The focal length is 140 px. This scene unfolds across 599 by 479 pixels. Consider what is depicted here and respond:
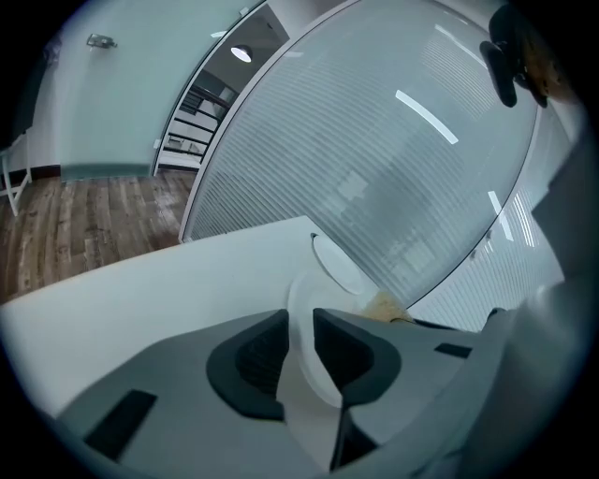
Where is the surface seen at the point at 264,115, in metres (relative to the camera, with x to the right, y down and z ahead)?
(-0.135, -0.491, 0.456)

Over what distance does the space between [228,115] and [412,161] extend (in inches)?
30.30

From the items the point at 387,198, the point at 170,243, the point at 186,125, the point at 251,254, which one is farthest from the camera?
the point at 186,125

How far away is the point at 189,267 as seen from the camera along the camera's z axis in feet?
0.314

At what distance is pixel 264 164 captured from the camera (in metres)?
0.504

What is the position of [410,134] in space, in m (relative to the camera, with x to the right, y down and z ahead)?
(0.351, -0.322, 0.311)

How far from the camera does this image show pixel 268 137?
1.556ft

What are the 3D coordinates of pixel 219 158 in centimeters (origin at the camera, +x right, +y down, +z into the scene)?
(-37.8, -37.8, 57.6)

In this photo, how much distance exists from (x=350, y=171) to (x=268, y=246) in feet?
1.230

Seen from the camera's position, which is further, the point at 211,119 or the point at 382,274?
the point at 211,119

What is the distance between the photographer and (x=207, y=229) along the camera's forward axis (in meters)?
0.705

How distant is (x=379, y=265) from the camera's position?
437 millimetres

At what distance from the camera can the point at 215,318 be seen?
3.22 inches

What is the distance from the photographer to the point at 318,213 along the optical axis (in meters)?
0.474

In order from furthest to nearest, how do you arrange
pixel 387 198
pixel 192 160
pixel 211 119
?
1. pixel 192 160
2. pixel 211 119
3. pixel 387 198

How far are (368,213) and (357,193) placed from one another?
0.245 ft

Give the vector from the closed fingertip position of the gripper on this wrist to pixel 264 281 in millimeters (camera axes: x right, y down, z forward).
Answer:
(-42, -8, 27)

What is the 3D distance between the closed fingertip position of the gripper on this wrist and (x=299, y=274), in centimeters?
7.1

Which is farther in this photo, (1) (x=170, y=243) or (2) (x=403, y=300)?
(1) (x=170, y=243)

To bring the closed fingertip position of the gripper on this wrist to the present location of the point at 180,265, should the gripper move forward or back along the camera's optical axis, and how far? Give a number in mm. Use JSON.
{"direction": "back", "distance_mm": 19}

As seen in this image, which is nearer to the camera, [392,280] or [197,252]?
[197,252]

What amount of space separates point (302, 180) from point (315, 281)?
37.7 cm

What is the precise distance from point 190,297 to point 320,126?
1.801 feet

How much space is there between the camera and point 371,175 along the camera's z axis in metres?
0.389

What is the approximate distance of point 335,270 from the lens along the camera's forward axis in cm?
25.5

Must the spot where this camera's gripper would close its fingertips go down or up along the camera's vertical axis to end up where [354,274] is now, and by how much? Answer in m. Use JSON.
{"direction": "down", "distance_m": 0.034}

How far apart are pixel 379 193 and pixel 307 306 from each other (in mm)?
405
